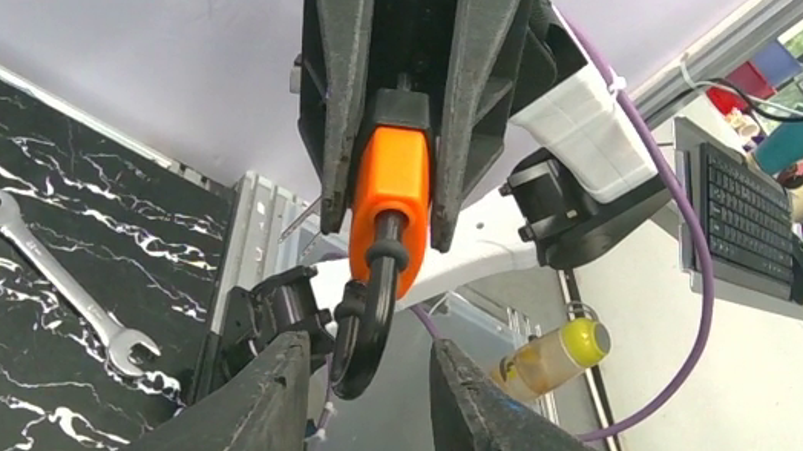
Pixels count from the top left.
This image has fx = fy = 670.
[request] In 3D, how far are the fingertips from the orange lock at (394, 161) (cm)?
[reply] 5.0 centimeters
